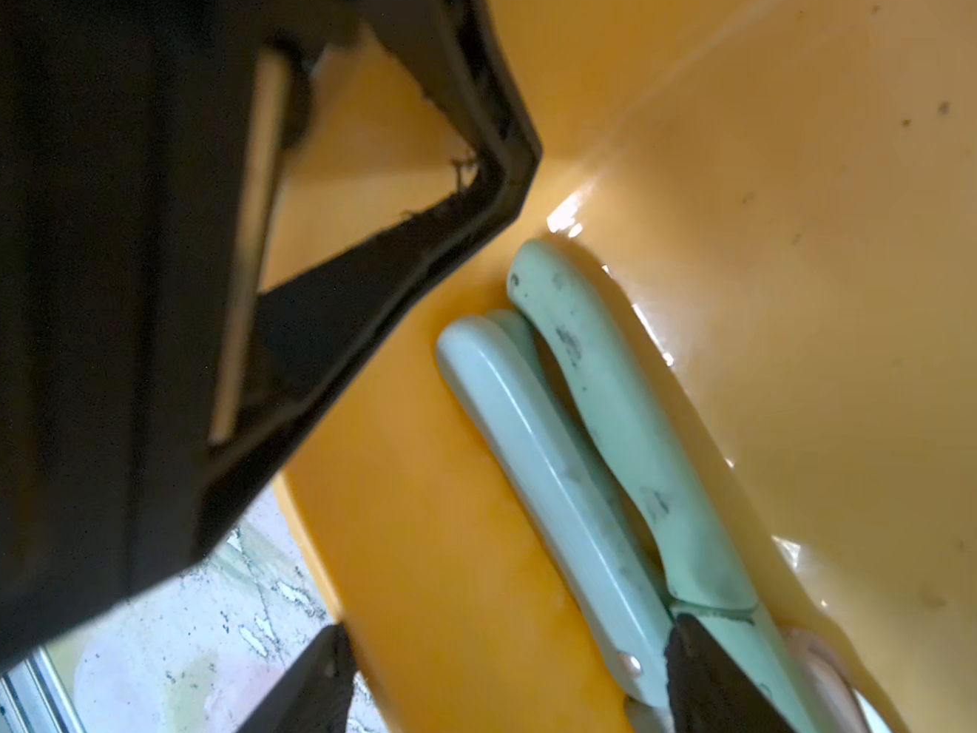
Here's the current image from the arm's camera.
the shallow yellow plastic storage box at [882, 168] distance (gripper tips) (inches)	5
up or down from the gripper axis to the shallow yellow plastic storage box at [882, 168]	up
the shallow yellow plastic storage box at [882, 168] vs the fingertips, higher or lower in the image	higher
